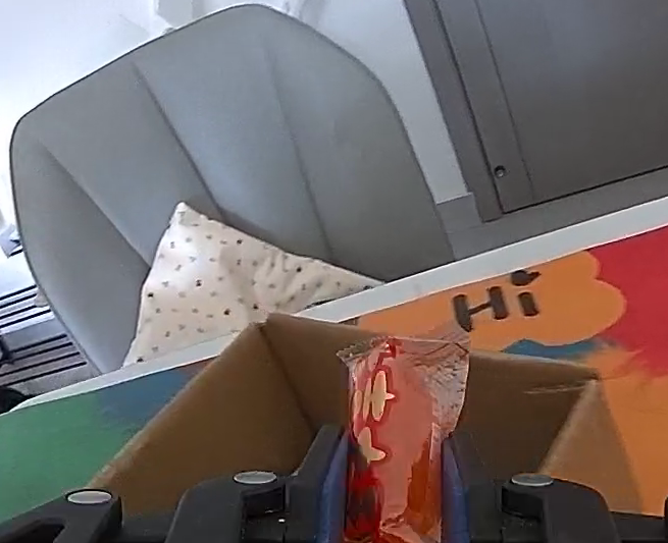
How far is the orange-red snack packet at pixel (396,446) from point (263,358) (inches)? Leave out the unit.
7.8
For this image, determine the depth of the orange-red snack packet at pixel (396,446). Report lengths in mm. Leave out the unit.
130
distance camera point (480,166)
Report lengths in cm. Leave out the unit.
196.5
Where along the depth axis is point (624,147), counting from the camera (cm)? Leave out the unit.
191.3
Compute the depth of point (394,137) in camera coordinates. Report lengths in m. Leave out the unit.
0.894
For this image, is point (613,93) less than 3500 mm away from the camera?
yes
